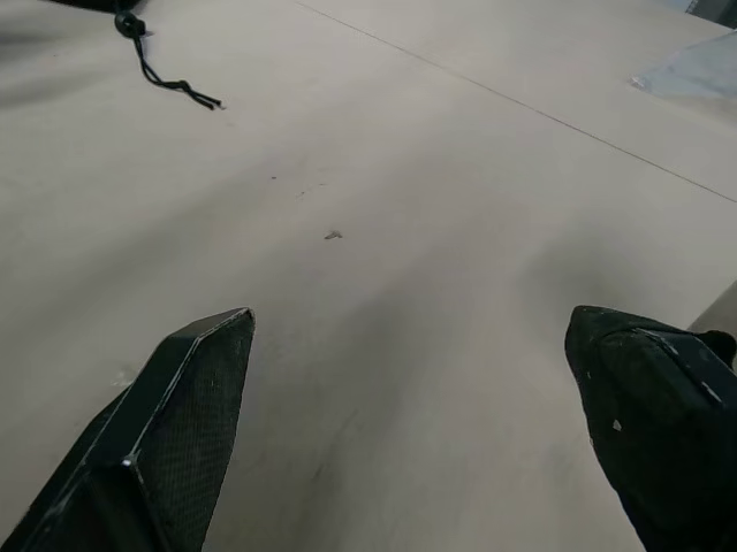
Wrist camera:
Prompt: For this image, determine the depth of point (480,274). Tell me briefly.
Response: Depth: 20.7 centimeters.

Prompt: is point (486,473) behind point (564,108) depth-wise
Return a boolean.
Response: false

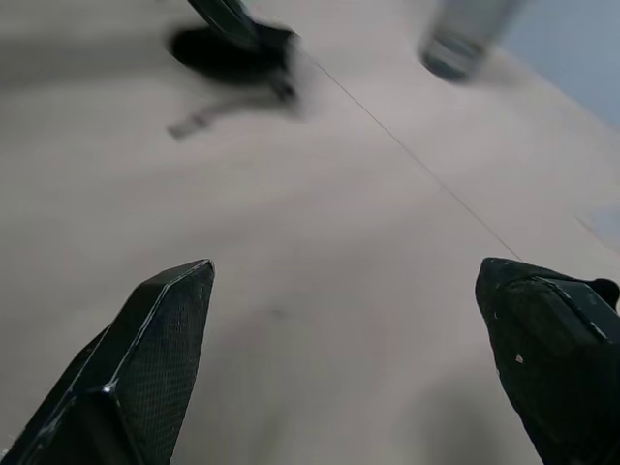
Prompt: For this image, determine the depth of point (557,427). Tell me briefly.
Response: Depth: 6.7 centimeters.

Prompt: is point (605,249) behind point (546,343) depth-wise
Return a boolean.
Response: true

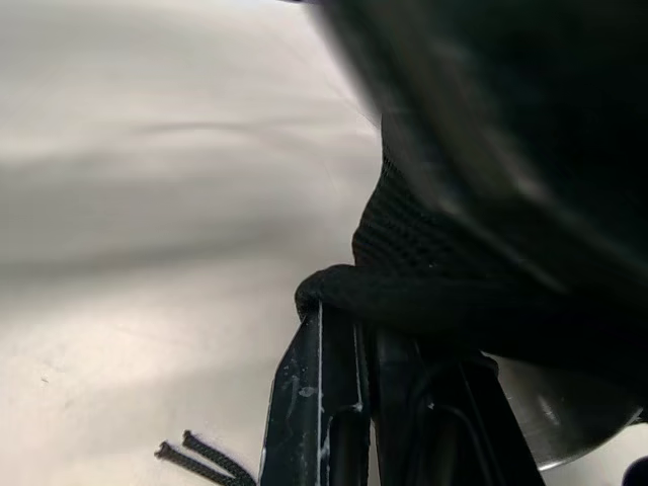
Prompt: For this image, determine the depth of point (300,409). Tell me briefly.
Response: Depth: 6.1 centimeters.

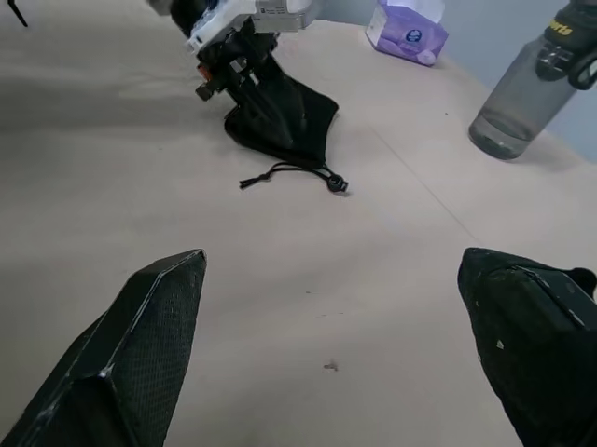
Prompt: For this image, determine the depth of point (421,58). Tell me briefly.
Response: Depth: 67.0 centimeters.

